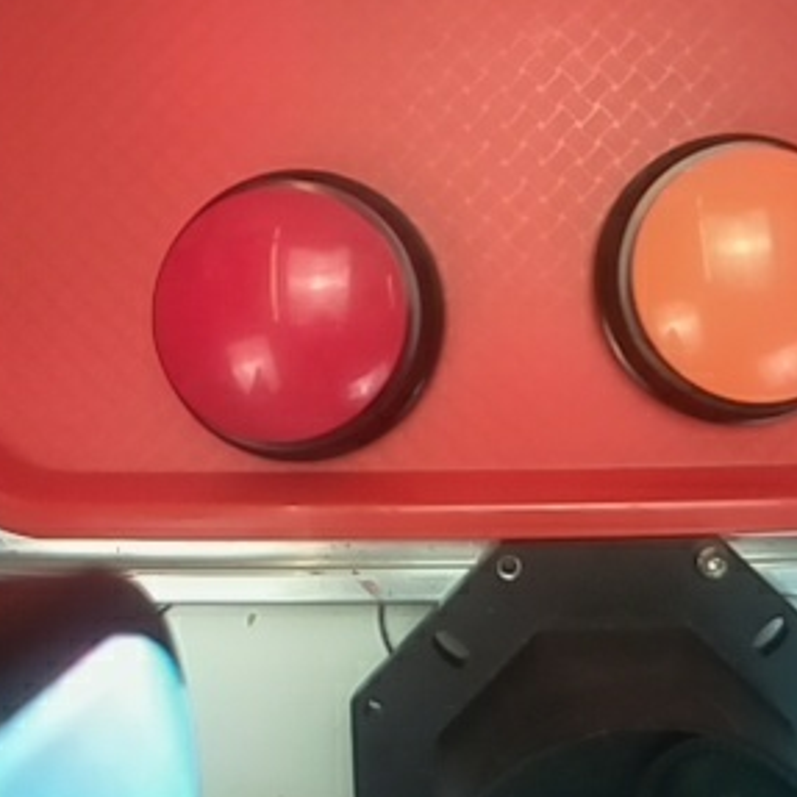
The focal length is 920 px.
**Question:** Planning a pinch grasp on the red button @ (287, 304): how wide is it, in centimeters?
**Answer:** Approx. 7.3 centimeters

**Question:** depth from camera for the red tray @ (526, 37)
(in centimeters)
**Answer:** Approx. 28.6 centimeters

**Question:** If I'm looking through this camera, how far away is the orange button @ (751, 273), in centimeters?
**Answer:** Approx. 24.7 centimeters

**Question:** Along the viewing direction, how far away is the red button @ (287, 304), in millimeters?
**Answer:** Approx. 243 millimeters

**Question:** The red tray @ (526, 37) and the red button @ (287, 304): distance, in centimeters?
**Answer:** Approx. 11.2 centimeters

